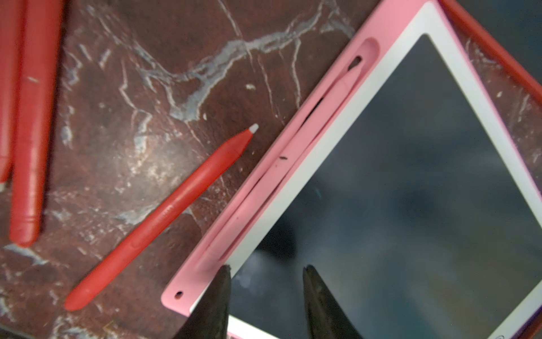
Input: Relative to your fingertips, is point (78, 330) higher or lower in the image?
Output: lower
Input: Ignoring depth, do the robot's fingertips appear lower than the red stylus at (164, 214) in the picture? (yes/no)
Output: yes
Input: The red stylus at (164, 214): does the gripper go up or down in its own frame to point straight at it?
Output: up
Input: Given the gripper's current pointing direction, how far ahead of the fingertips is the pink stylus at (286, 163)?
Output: 1.9 cm
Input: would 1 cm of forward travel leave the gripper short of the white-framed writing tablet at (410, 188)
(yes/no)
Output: yes
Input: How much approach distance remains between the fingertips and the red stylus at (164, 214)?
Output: 0.5 cm
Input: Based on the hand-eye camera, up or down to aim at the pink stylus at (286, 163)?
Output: up
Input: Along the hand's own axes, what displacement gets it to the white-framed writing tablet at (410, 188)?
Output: right by 8.3 cm, up by 2.8 cm, forward by 3.1 cm
